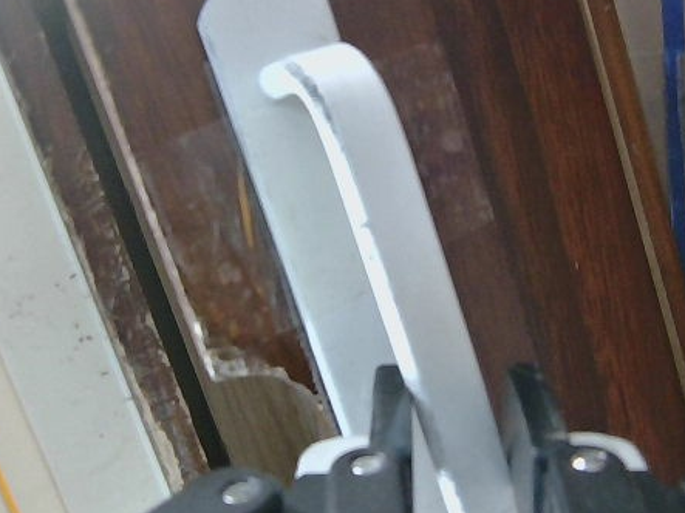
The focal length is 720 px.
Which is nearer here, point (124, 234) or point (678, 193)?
point (124, 234)

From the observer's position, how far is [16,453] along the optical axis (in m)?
0.214

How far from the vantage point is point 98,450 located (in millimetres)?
220

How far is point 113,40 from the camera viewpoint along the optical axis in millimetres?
199

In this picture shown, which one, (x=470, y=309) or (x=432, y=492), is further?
(x=470, y=309)

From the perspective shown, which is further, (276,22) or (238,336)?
(238,336)

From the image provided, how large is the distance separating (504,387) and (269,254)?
80mm

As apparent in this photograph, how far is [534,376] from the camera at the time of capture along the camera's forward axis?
143mm

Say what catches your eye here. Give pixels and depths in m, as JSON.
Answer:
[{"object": "white handle", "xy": [365, 238], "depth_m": 0.137}]

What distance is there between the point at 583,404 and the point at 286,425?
119 mm

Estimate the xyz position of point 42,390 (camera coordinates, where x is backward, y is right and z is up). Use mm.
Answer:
(-215, -84, -37)

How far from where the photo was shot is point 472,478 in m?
0.142

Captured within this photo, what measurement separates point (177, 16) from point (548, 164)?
13.6 centimetres

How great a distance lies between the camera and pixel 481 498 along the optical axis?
0.468ft

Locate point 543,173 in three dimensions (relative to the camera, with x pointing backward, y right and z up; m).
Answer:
(-0.257, 0.073, 0.030)

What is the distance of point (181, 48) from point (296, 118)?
6.5 cm

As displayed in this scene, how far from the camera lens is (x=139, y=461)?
0.223 metres

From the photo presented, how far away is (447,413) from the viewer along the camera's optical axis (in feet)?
0.460
